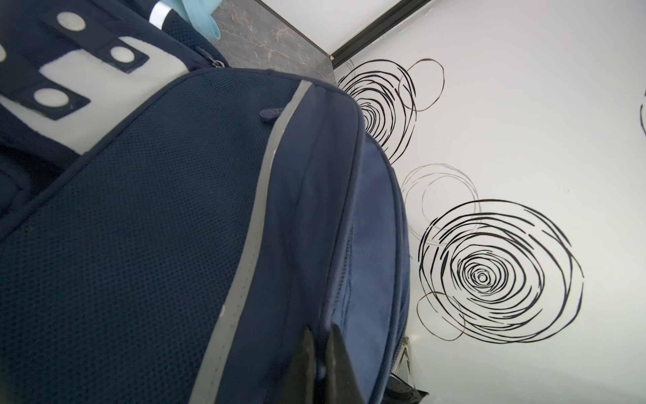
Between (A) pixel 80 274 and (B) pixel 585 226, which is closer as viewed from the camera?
(A) pixel 80 274

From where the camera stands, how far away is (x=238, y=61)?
38.9cm

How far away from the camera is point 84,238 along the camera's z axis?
108 mm

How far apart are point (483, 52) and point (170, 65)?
643mm

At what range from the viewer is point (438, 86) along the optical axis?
579 millimetres

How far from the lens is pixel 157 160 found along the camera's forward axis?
0.444ft

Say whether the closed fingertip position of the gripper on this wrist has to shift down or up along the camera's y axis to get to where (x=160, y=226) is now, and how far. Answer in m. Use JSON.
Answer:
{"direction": "up", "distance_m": 0.040}

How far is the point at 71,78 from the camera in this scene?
14.1cm

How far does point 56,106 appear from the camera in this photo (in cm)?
13.2

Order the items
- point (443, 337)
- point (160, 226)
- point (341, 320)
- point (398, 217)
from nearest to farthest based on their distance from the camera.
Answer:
point (341, 320), point (160, 226), point (398, 217), point (443, 337)

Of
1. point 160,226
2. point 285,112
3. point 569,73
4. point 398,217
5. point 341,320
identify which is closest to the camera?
point 341,320

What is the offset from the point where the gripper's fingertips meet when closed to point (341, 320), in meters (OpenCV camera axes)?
(0.009, -0.005, 0.003)

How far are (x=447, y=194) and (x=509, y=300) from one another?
264 mm

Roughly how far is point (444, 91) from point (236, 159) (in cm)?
60.8

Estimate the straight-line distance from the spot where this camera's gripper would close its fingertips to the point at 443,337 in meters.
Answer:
0.677

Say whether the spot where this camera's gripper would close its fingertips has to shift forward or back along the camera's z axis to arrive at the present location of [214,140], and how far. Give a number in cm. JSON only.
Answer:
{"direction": "forward", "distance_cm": 6.2}

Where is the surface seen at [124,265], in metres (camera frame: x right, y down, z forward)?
(-0.096, 0.027, 0.110)

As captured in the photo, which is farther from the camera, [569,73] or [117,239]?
[569,73]

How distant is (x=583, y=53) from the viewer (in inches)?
17.03

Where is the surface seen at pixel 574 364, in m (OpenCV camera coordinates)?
(0.528, 0.307, 0.467)

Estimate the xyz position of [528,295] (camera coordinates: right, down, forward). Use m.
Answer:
(0.464, 0.186, 0.503)

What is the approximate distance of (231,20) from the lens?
0.395 meters

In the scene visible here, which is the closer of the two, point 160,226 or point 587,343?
point 160,226

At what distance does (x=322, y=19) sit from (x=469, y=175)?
52.8 cm

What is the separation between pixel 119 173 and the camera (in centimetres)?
12.5

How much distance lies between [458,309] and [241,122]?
66.6 cm
